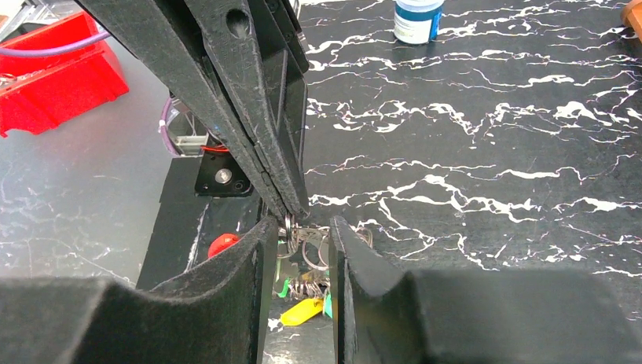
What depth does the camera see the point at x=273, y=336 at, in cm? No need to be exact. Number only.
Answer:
31
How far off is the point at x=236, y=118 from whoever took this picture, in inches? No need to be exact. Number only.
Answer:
5
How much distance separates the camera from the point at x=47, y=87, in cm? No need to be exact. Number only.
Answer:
45
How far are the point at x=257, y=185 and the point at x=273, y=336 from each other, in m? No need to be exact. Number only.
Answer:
0.22
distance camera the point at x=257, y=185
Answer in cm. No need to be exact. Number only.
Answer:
14
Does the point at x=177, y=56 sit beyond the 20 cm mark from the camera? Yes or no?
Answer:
no
